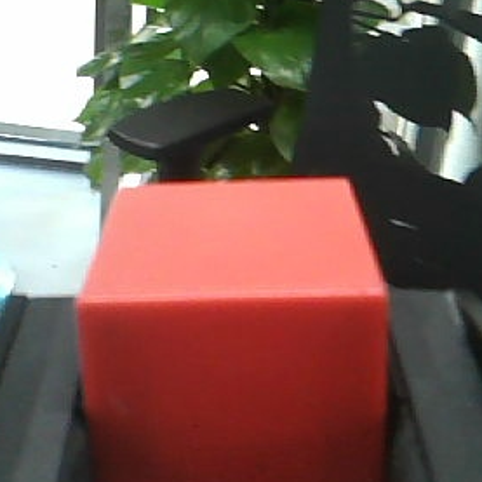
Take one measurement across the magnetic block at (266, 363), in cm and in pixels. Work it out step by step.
Actual size ≈ 3.6 cm
Edges: (80, 367), (388, 362)
Size in pixels = √((388 − 80)² + (367 − 362)²) = 308 px
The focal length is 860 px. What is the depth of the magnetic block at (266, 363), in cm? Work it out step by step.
Depth = focal length × actual size ÷ size in pixels = 860 × 3.6 ÷ 308 = 10.1 cm
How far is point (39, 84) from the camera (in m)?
2.308
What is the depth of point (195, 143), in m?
0.908
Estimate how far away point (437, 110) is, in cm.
103.7
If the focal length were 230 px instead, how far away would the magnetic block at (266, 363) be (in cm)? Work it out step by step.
Depth = focal length × actual size ÷ size in pixels = 230 × 3.6 ÷ 308 = 2.7 cm
